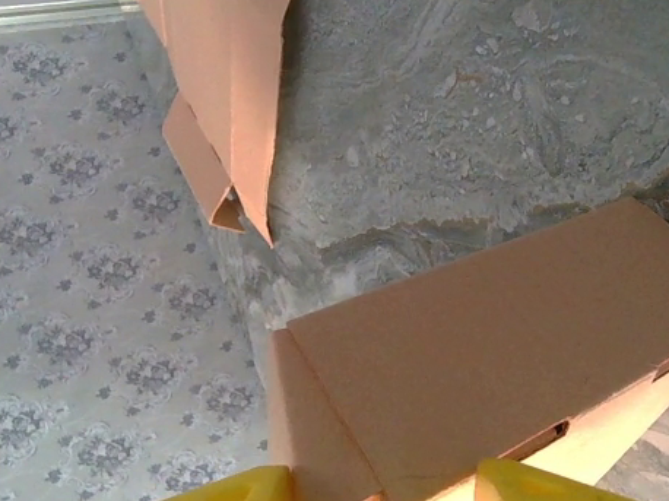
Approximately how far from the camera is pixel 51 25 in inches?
25.63

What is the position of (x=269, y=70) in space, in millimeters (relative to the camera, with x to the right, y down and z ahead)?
(-32, -90, 292)

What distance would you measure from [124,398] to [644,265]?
56.2 cm

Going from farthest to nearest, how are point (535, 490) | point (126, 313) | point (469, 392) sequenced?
point (126, 313), point (469, 392), point (535, 490)

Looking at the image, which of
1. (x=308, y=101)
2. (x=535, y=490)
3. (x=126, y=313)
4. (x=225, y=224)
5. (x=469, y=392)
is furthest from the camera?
(x=126, y=313)

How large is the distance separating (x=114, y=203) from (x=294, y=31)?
407 mm

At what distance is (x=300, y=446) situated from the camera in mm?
91

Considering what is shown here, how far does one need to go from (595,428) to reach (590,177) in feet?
0.247

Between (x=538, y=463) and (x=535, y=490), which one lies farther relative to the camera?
(x=538, y=463)

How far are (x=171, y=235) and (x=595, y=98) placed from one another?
55.3cm

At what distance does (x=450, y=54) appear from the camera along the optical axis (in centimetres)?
19.3

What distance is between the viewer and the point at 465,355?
0.336ft

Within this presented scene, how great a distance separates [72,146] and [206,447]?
34.9 centimetres

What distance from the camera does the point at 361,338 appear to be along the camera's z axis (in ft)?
0.343

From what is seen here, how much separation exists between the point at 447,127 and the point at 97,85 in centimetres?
55.8

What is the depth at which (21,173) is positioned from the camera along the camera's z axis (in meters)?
0.609

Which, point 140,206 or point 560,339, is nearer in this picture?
point 560,339

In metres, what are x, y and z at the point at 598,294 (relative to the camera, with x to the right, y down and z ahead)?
(0.056, 0.009, 0.117)

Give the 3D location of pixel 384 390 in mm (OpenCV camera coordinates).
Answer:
(9, 24, 96)

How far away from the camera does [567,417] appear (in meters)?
0.095

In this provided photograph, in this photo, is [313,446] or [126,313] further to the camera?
[126,313]

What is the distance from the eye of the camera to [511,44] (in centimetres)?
16.7

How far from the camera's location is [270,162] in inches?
13.42
